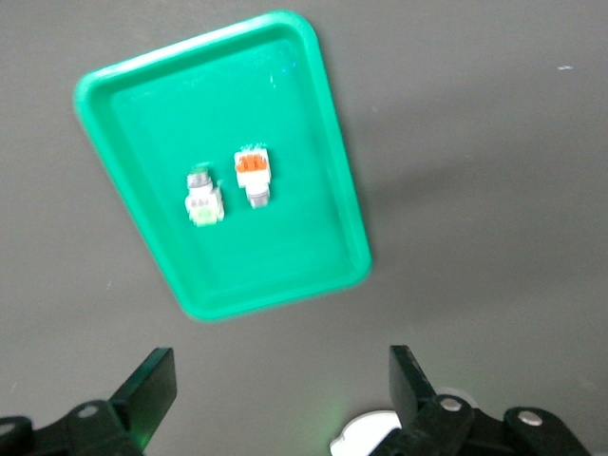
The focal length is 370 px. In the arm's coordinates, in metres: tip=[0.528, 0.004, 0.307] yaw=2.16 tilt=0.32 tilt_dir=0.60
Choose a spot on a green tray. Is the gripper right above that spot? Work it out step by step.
Green tray: at (169, 109)
Going straight down, the gripper lands at: (296, 180)
Gap right in the picture ≈ -0.139 m
Gap up in the picture ≈ 0.087 m
Picture right, in the arm's axes = (cos(yaw), sin(yaw)) = (cos(2.16), sin(2.16)) = (-0.556, 0.831)
Picture up, in the arm's axes = (-sin(yaw), cos(yaw)) = (-0.831, -0.556)
Move = gap right × picture right + gap up × picture up = -0.139 × (-0.556, 0.831) + 0.087 × (-0.831, -0.556) = (0.005, -0.164) m
Target = tip + move = (0.528, 0.004) + (0.005, -0.164) = (0.533, -0.160) m
Length of the move = √(0.005² + (-0.164)²) = 0.164 m
Lined up (within 0.02 m)? 0.164 ≥ 0.02, so no
